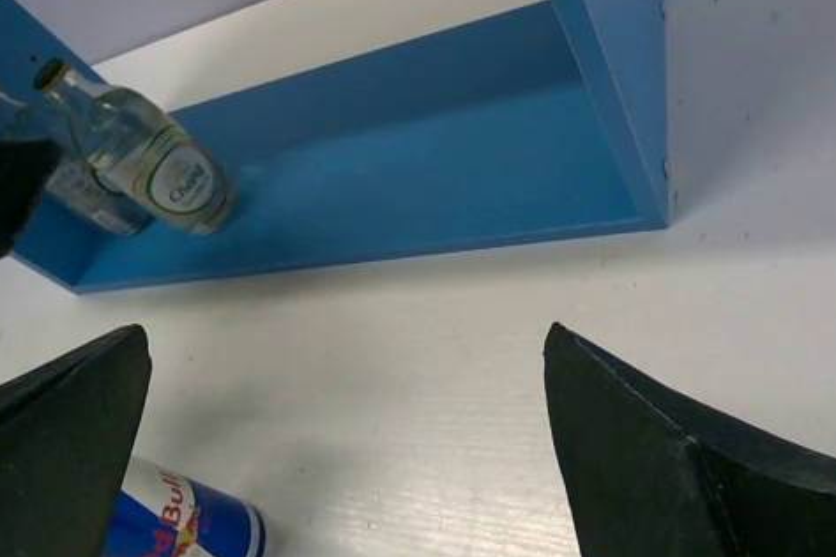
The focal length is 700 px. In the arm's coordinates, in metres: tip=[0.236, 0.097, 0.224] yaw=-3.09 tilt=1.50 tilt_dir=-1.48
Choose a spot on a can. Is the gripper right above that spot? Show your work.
Can: pixel (179, 531)
Spot straight below the gripper: (618, 548)
Gap right in the image ~ -0.194 m
Gap up in the image ~ 0.016 m
Image right, in the arm's axes = (cos(yaw), sin(yaw)) = (cos(-3.09), sin(-3.09)) = (-0.999, -0.052)
Image up, in the arm's axes = (-sin(yaw), cos(yaw)) = (0.052, -0.999)
Move = gap right * image right + gap up * image up = -0.194 * (-0.999, -0.052) + 0.016 * (0.052, -0.999) = (0.195, -0.006) m
New position = tip + move = (0.236, 0.097) + (0.195, -0.006) = (0.431, 0.091) m
Length of the move = sqrt(0.195**2 + (-0.006)**2) = 0.195 m
Lined up (within 0.02 m)? 0.195 >= 0.02, so no
